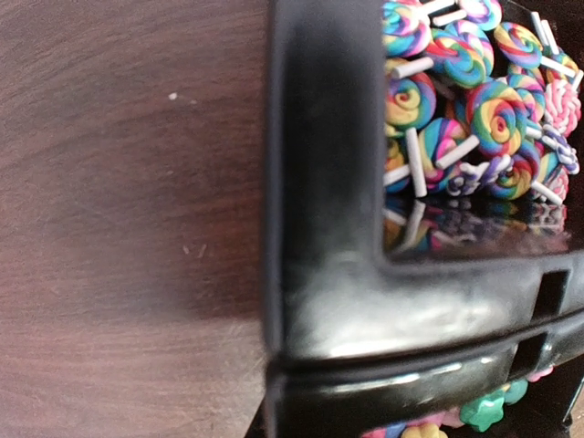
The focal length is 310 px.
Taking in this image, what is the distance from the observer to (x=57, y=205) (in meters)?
0.097

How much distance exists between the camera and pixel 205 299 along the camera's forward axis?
11.3cm

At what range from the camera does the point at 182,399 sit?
0.396 feet

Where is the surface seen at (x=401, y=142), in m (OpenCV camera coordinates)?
(0.031, -0.026, 0.088)

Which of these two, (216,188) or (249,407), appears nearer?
(216,188)

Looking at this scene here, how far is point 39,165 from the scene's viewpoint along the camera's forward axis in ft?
0.304

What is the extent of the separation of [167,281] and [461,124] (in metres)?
0.118

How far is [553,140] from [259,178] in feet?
0.384

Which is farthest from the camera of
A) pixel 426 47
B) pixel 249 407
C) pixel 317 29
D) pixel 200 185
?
pixel 249 407

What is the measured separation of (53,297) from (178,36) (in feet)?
0.395

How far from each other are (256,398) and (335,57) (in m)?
0.137

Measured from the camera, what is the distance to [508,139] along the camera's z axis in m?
0.084

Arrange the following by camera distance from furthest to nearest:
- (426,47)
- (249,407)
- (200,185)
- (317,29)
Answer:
1. (249,407)
2. (200,185)
3. (426,47)
4. (317,29)

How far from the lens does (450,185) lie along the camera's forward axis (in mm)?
92

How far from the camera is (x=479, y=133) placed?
8.4 cm

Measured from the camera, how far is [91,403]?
0.382 ft

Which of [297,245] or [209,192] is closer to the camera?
[297,245]

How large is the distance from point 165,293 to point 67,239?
48mm

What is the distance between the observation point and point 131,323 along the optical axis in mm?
111

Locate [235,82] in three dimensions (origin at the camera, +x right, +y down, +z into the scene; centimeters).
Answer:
(-2.2, -5.1, 9.8)

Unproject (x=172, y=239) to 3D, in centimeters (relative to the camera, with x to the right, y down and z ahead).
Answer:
(-4.7, 0.4, 10.6)

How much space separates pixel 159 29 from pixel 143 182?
58 millimetres
